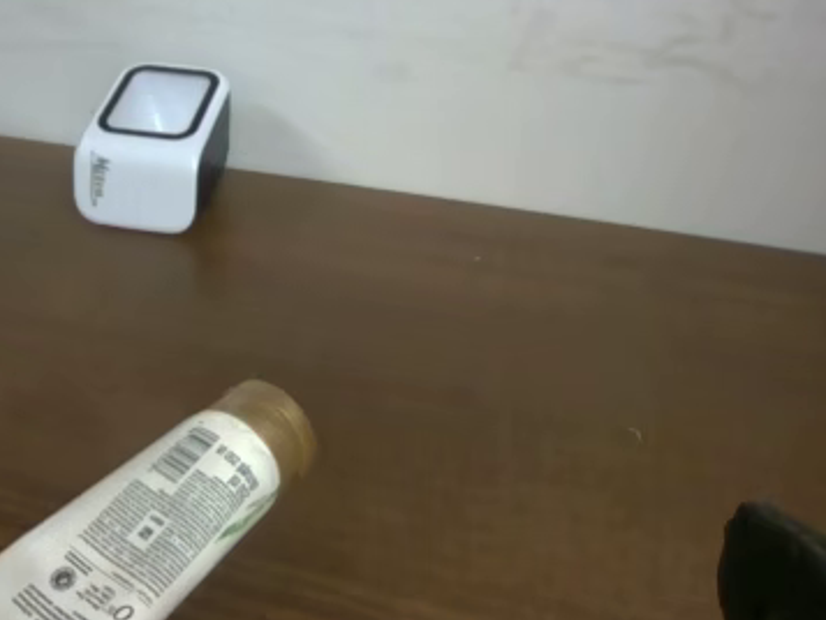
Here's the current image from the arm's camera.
The TCP must translate sideways to align with the tube near 75,593, by 0.083 metres left.
The forward distance from the fingertips along the approach axis to the tube near 75,593 is 0.102 metres.
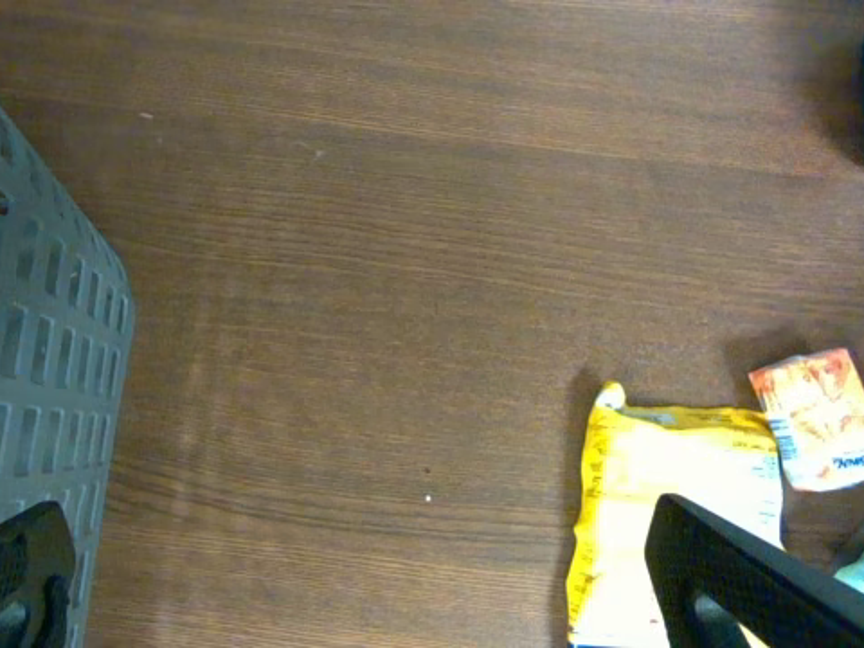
The TCP must translate sideways to align with the yellow packet near 695,452, by 0.197 metres right.
The forward distance from the fingertips along the approach axis to the yellow packet near 695,452 is 0.205 metres.
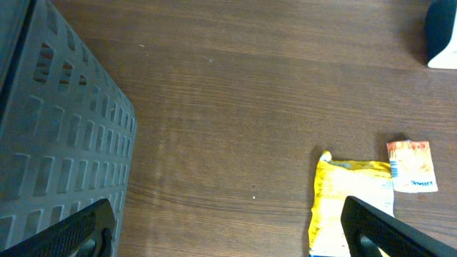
The TCP must translate sideways to align with the yellow packet near 346,178, by 0.176 metres right.
The forward distance from the fingertips along the approach axis to the grey crate near 68,123 is 0.105 metres.
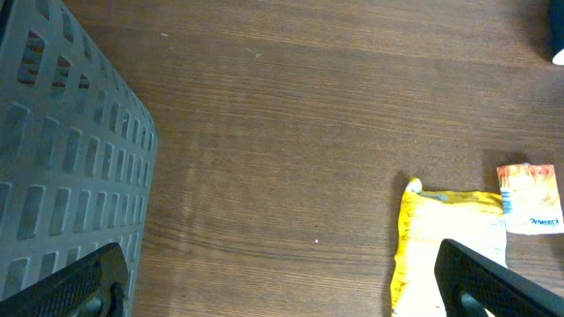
The TCP must translate sideways to align with the yellow packet near 442,214, by 0.176 metres right.
The forward distance from the fingertips along the approach axis to the grey crate near 65,142 is 0.105 metres.
